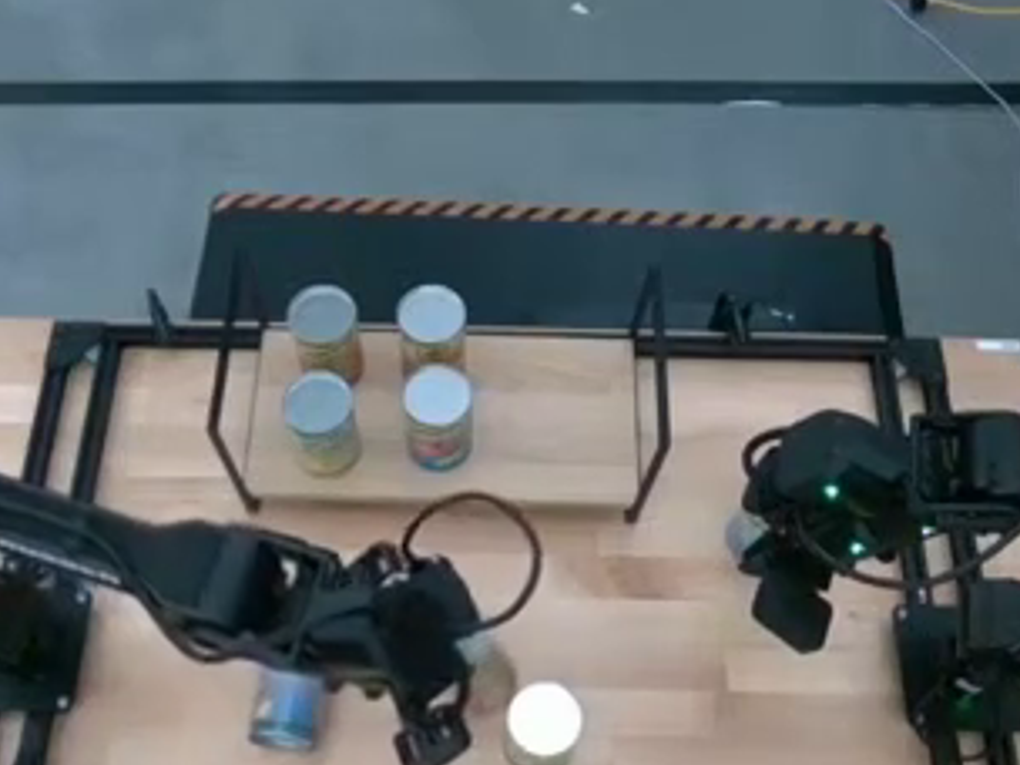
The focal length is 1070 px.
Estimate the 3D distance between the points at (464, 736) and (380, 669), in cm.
11.7
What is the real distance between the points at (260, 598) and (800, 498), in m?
0.408
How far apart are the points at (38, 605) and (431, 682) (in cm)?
39.1
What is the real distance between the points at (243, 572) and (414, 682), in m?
0.181
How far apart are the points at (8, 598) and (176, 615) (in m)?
0.329
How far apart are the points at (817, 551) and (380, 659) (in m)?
0.371
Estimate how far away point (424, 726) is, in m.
0.747
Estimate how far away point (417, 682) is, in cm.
78.8
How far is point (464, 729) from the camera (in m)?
0.746
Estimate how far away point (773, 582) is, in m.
0.809
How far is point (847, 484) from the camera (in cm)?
72.0
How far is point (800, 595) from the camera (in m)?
0.806
